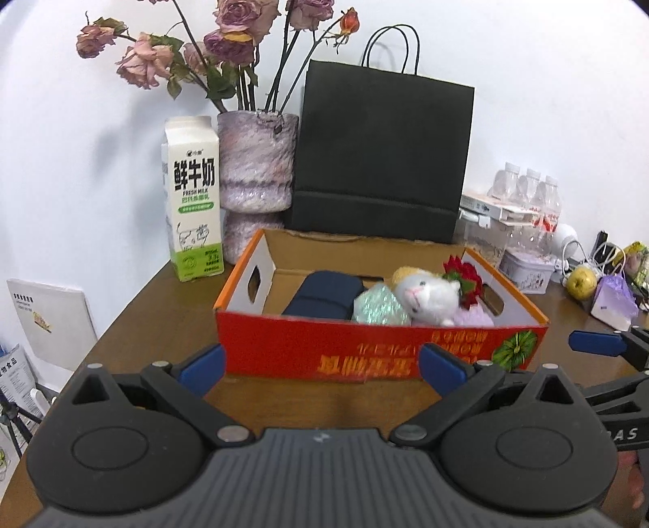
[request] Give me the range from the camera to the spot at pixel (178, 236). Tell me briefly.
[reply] Around 14.7 inches.
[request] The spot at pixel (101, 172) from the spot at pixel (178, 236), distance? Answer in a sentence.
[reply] It's about 13.0 inches.
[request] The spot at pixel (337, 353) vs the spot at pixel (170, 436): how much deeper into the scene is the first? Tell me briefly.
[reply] 7.4 inches behind.
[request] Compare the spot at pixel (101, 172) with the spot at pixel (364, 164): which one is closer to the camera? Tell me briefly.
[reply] Looks like the spot at pixel (364, 164).
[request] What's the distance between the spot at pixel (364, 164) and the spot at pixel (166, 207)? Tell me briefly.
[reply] Around 11.2 inches, point to point.
